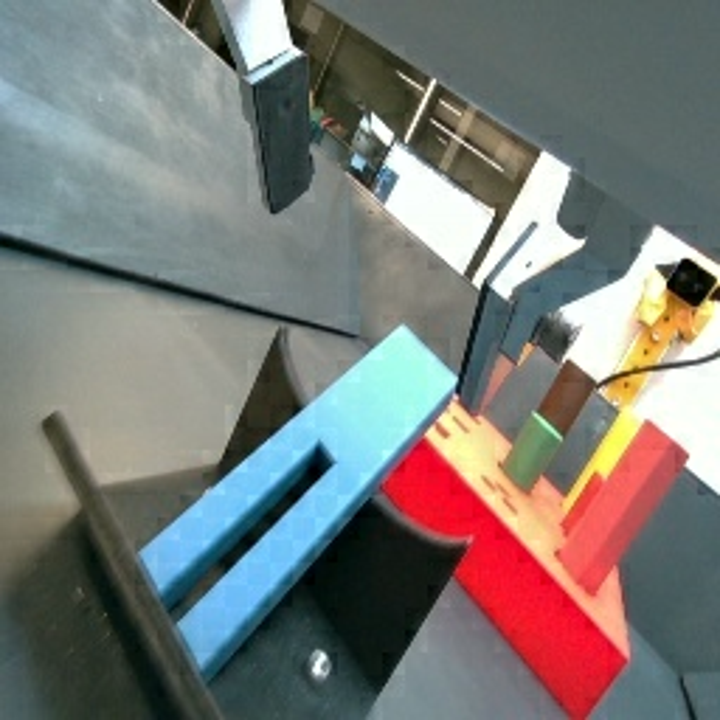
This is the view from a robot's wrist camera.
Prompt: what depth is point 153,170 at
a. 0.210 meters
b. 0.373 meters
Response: b. 0.373 meters

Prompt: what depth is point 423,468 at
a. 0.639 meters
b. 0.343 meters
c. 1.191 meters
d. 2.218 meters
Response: b. 0.343 meters

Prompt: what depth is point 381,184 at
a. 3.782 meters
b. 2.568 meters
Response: b. 2.568 meters

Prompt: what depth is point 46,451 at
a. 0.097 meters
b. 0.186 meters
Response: b. 0.186 meters

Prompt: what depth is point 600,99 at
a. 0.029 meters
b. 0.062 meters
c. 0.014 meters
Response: b. 0.062 meters

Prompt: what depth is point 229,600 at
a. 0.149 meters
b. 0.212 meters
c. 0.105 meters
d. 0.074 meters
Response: a. 0.149 meters

